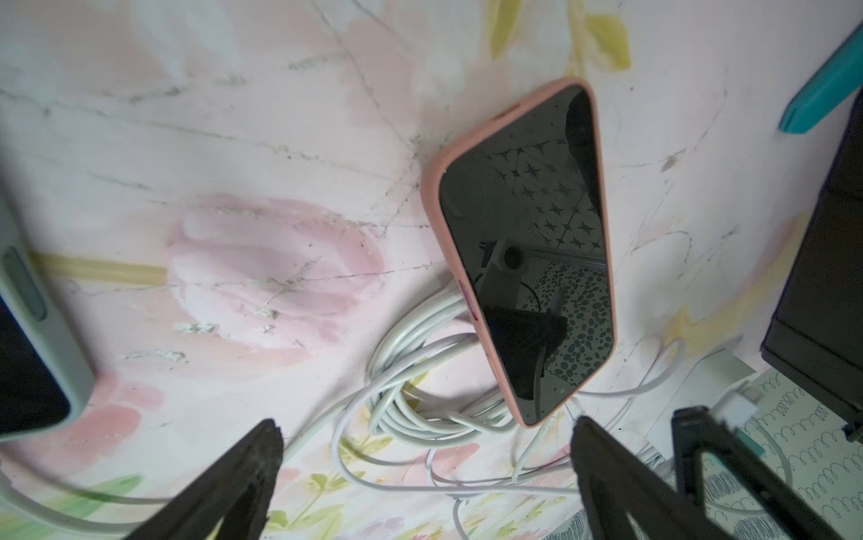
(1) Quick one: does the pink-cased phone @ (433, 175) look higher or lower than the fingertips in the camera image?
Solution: higher
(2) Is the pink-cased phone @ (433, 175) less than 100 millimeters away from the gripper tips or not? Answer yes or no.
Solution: yes
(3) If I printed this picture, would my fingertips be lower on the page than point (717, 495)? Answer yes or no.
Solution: no
